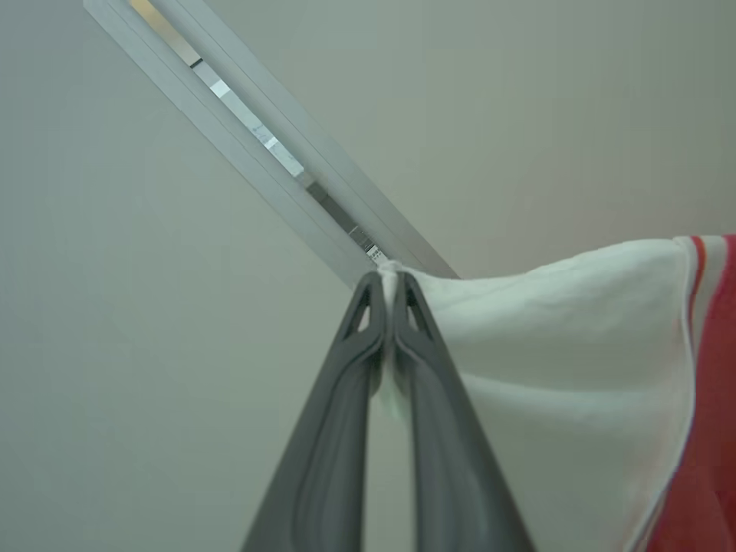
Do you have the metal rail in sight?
Yes

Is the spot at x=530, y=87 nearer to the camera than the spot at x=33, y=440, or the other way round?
The spot at x=33, y=440

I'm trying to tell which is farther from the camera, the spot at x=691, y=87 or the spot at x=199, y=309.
The spot at x=691, y=87

